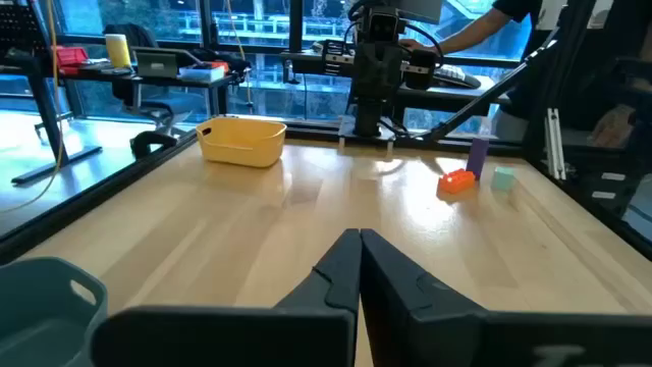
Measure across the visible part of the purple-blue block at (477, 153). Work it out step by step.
Real span ≈ 6.2 cm
Opposite edges: (473, 173), (481, 139)
Apparent span = √((481 - 473)² + (173 - 139)²) = 35 px
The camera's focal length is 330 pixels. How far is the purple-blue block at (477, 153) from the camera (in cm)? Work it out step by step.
Distance from the camera = focal length × real span / apparent span = 330 × 6.2 / 35 = 58.5 cm
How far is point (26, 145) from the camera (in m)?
3.121
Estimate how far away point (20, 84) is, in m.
3.423
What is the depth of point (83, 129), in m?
3.601
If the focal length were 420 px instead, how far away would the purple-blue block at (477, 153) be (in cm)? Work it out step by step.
Distance from the camera = focal length × real span / apparent span = 420 × 6.2 / 35 = 74.4 cm
